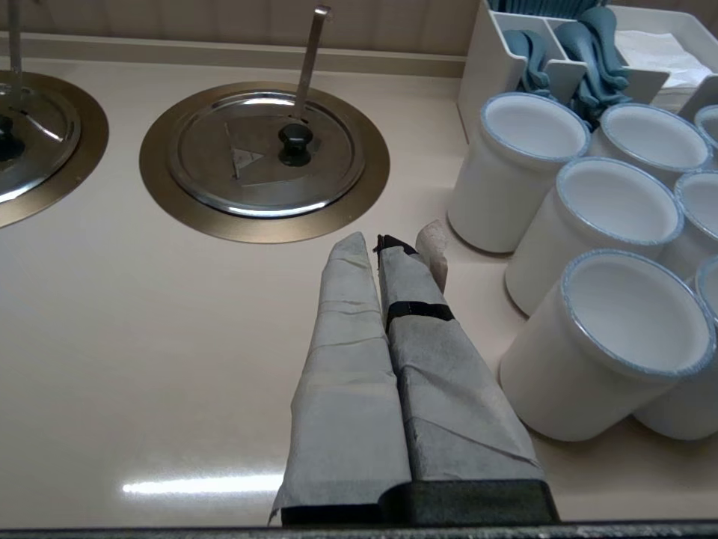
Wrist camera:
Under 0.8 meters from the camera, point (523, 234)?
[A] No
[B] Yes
[B]
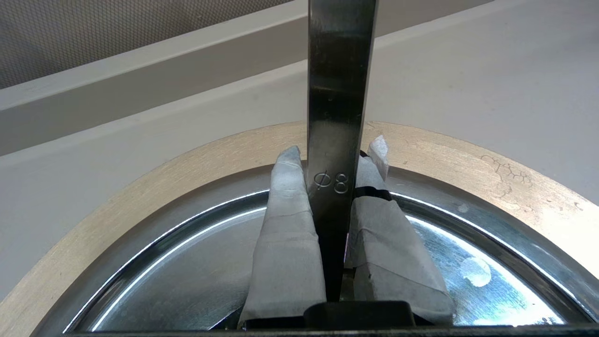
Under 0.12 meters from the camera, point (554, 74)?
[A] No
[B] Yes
[A]
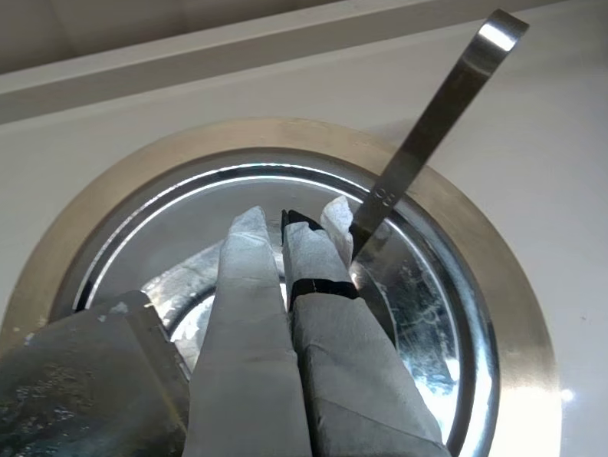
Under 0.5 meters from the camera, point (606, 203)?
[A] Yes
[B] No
[A]
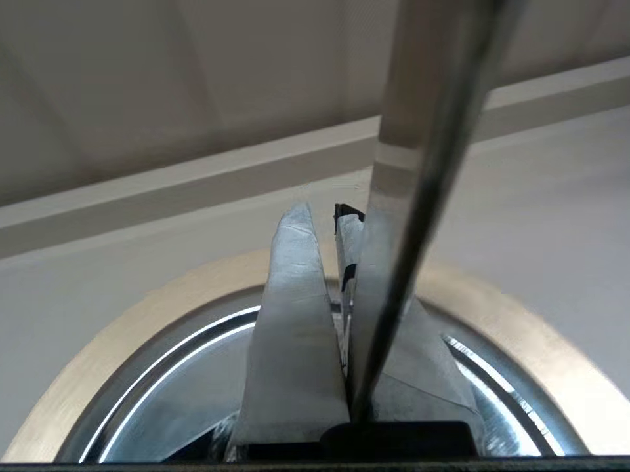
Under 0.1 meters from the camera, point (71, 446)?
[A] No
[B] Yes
[A]
